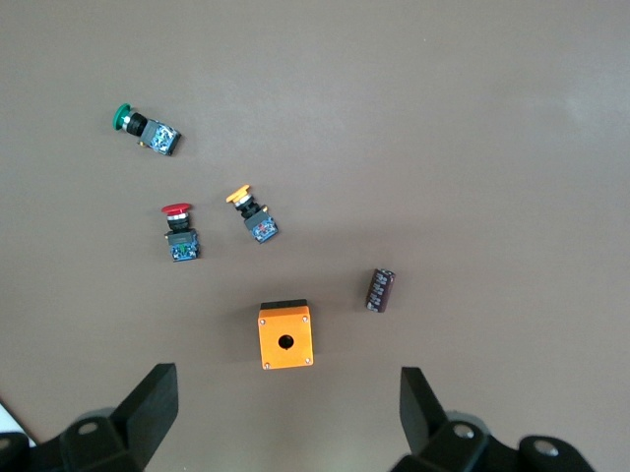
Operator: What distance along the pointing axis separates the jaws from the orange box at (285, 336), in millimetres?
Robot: about 368 millimetres
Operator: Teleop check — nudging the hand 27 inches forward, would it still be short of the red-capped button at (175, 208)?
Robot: no
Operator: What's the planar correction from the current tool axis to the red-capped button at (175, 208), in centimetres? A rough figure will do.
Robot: left: 18 centimetres, up: 6 centimetres
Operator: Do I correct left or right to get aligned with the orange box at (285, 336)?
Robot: left
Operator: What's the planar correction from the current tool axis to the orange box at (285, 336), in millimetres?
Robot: left: 31 millimetres, down: 125 millimetres
